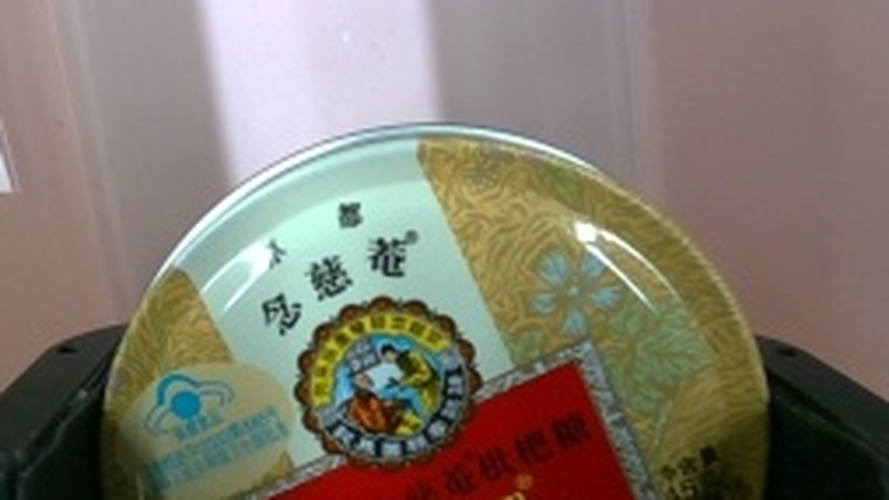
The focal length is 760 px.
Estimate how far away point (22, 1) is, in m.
0.191
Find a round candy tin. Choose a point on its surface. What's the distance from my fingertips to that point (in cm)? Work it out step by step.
Where the fingertips would meet: at (405, 365), depth ≈ 11.2 cm
Round candy tin: at (439, 428), depth ≈ 6.8 cm
Forward = object depth - fingertip depth = 6.8 - 11.2 = -4.4 cm
Right of the fingertips ≈ 0.0 cm
Down from the fingertips ≈ 0.3 cm
Distance = sqrt(forward^2 + right^2 + down^2) = sqrt((-4.4)^2 + 0.0^2 + 0.3^2) = 4.4 cm
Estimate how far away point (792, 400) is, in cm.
7.3
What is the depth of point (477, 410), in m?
0.068
